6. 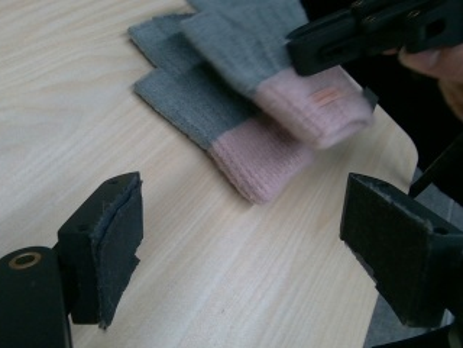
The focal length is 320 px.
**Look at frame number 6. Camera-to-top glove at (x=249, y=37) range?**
20.5 cm

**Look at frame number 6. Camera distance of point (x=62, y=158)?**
16.6 cm

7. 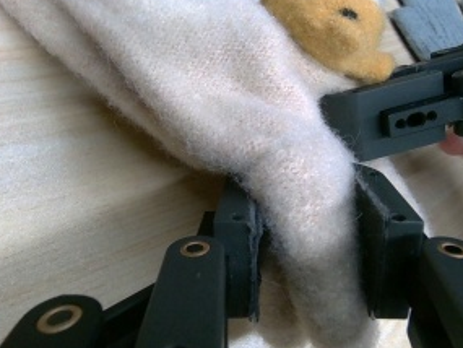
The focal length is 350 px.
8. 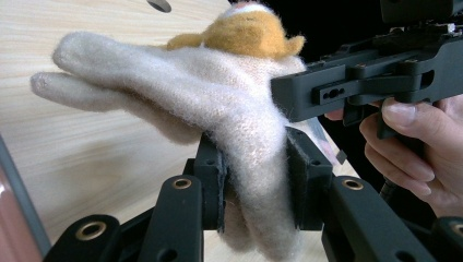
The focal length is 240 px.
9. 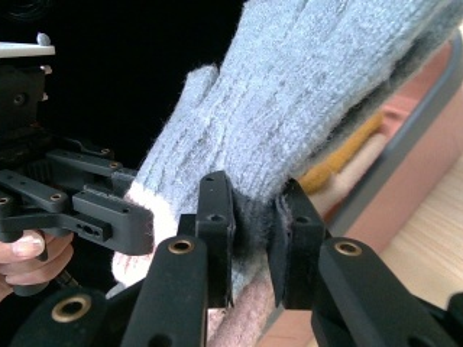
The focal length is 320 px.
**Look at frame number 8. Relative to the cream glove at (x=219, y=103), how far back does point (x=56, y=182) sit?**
11.3 cm

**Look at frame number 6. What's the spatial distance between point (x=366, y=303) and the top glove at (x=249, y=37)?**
20.1 cm

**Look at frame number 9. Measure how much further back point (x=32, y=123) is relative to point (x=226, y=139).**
6.3 cm

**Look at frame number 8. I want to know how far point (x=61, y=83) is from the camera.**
10.5 cm

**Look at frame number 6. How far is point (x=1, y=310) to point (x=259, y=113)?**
20.3 cm

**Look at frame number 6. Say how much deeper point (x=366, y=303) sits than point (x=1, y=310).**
17.7 cm

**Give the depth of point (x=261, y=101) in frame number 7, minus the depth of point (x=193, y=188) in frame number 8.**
2.1 cm

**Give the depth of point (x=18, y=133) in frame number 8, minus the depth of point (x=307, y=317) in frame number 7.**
12.2 cm

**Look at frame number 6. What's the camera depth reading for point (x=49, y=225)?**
15.0 cm

